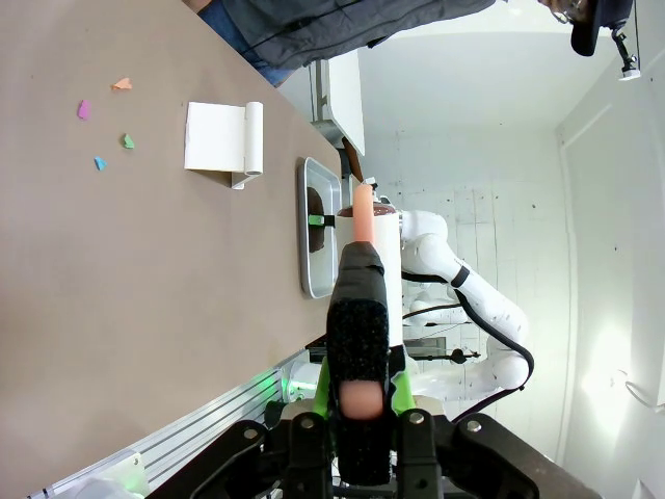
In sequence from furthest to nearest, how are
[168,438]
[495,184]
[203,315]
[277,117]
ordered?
[495,184] > [277,117] > [168,438] > [203,315]

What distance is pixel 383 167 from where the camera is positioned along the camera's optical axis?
12.748 ft

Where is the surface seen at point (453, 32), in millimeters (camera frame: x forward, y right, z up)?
(2031, 768, 1411)

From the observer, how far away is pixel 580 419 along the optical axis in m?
2.871

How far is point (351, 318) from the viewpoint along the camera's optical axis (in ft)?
0.326

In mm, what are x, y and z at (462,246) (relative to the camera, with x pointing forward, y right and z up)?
(3622, 1299, 81)

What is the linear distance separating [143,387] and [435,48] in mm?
2593

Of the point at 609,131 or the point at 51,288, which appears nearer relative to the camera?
the point at 51,288

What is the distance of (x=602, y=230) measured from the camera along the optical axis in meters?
2.541

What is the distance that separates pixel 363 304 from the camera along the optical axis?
0.098 meters

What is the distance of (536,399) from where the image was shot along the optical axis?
3355 millimetres

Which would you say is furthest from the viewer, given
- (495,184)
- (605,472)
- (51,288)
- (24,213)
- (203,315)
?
(495,184)

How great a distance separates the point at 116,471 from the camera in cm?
44.6

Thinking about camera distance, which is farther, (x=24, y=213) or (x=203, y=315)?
(x=203, y=315)

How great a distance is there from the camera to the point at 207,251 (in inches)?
21.19

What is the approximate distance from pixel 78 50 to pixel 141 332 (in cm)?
32.5

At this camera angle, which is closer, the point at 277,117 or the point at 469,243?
the point at 277,117

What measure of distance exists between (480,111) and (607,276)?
179.8cm

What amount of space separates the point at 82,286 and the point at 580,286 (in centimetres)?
378.0

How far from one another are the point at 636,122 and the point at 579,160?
3.459 feet

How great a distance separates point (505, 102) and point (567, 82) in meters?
0.610

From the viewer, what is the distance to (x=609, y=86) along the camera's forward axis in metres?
2.031

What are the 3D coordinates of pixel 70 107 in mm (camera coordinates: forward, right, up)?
(293, -262, 147)
